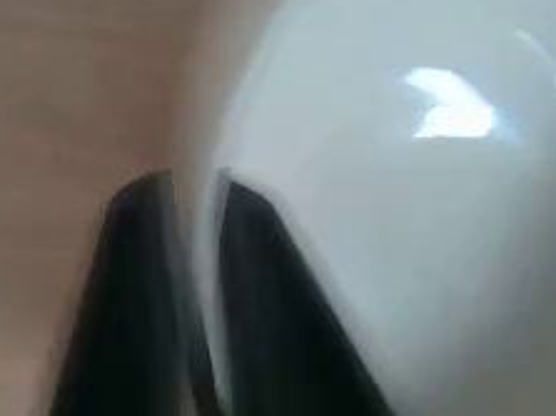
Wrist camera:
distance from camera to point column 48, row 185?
0.178 metres

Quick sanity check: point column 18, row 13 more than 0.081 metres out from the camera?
yes

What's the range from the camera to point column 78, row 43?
0.182 metres

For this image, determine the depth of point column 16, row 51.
0.178 metres

